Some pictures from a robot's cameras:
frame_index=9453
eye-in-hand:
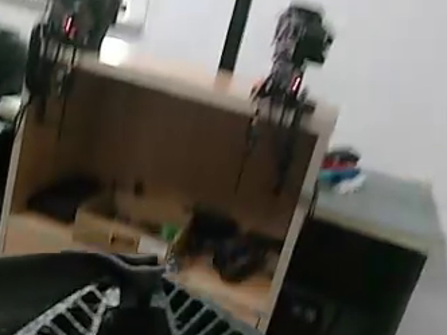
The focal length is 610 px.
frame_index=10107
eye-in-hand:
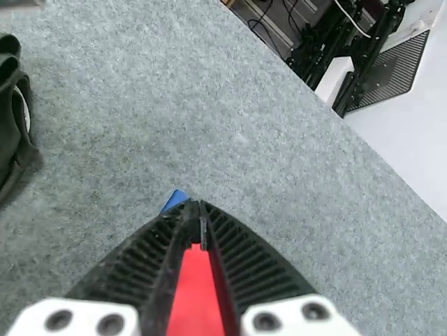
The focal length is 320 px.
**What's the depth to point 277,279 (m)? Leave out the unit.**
0.09

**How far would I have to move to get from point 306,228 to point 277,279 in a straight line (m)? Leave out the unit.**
0.26

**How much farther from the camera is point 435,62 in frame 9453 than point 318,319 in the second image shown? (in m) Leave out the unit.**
1.28

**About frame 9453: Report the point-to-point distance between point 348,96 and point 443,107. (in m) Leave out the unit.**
0.20

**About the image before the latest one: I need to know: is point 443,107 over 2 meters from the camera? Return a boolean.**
false

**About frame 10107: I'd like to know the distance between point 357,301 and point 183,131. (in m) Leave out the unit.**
0.26

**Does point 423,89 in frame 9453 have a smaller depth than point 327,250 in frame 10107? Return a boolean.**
false

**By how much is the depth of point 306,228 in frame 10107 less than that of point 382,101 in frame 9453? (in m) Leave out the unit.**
1.07

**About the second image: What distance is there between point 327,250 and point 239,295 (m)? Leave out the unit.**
0.28

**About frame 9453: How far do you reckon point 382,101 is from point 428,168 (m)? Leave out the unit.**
0.18

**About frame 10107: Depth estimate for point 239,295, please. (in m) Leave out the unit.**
0.09

